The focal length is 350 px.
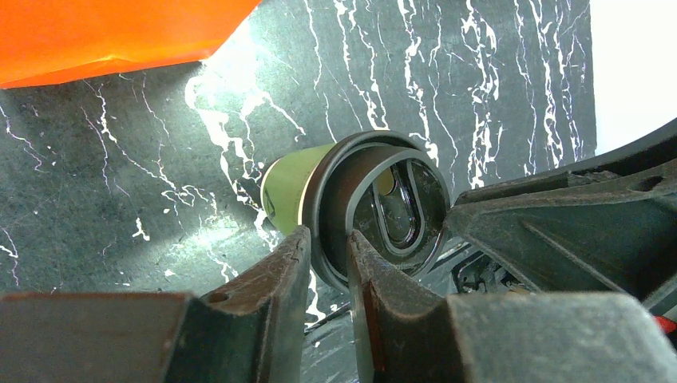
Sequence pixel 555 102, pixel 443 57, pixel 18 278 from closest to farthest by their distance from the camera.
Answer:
1. pixel 18 278
2. pixel 443 57
3. pixel 555 102

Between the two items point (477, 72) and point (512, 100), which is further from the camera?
point (512, 100)

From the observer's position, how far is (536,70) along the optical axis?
1.376 ft

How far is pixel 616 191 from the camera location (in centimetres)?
12.4

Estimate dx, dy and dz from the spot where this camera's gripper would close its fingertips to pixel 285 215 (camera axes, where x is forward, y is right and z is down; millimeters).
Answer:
(71, -27, -5)

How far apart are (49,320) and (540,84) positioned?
0.51 m

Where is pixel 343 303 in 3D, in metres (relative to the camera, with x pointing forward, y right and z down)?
(0.313, 0.010, 0.099)

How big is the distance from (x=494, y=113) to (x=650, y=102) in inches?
11.04

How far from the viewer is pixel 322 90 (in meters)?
0.28

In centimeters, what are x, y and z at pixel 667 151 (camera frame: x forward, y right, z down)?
(13.4, 13.2, -1.7)

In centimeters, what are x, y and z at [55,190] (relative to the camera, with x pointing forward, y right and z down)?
(19.8, -16.1, -0.3)

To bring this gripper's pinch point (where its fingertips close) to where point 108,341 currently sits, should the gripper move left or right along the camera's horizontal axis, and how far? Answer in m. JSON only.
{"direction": "left", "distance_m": 0.018}

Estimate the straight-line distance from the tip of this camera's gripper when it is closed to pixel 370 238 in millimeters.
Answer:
27

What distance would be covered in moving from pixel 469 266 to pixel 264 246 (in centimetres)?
24.5

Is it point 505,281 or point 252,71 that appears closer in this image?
point 252,71

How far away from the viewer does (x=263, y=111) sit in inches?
10.02

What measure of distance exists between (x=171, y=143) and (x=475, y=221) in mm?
191

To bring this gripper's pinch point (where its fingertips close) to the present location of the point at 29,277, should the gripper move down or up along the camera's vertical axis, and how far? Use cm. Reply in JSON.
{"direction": "down", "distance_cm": 3.0}

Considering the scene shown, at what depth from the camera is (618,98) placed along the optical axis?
1.647ft

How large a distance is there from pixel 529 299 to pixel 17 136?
0.819 feet

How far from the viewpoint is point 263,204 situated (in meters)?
0.26

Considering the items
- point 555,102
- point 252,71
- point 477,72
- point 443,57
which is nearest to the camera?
point 252,71

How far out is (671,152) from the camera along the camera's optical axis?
0.438 feet

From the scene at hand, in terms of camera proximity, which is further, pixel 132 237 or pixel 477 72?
pixel 477 72

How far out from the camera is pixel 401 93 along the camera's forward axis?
1.041 ft

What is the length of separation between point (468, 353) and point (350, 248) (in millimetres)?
95

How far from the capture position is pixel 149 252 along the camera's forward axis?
0.746ft
